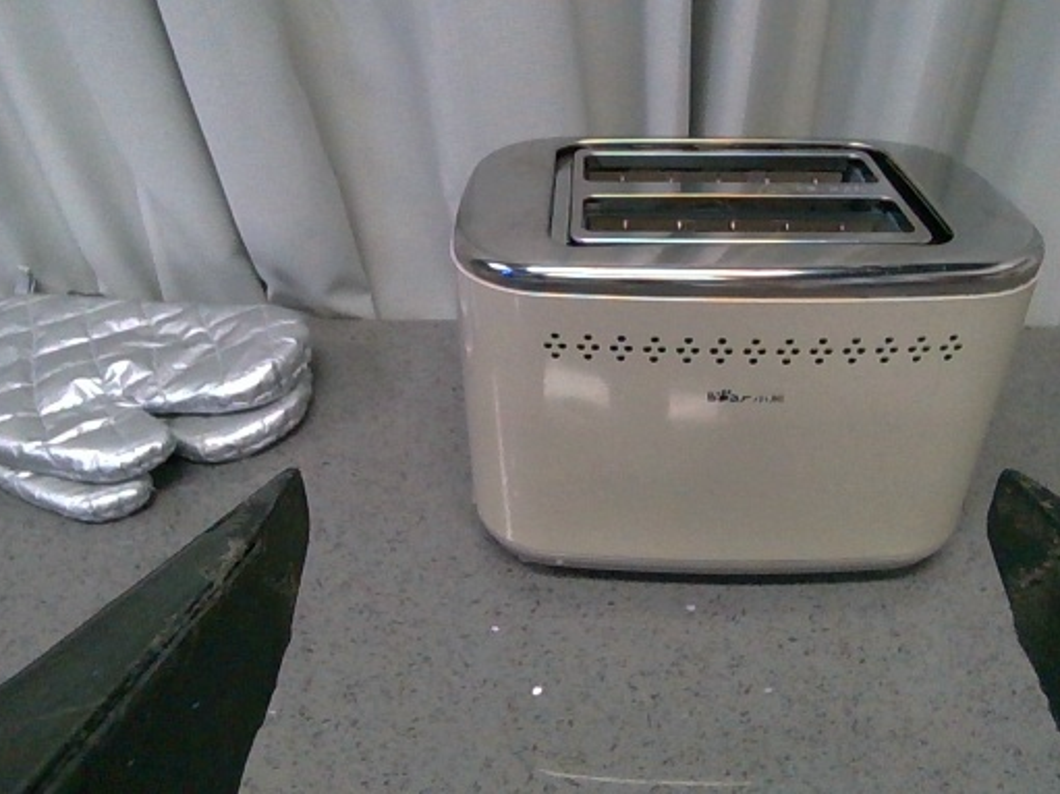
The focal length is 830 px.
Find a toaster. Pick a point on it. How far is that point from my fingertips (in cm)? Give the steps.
Where the fingertips would meet: pixel (629, 491), depth ≈ 10.0 cm
Toaster: pixel (737, 347), depth ≈ 32.9 cm
Forward = object depth - fingertip depth = 32.9 - 10.0 = 22.9 cm
Right of the fingertips ≈ 6.1 cm
Down from the fingertips ≈ -0.6 cm
Distance = √(forward² + right² + down²) = √(22.9² + 6.1² + (-0.6)²) = 23.7 cm
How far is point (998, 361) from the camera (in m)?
0.342
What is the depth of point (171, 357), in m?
0.510
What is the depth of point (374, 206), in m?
0.603
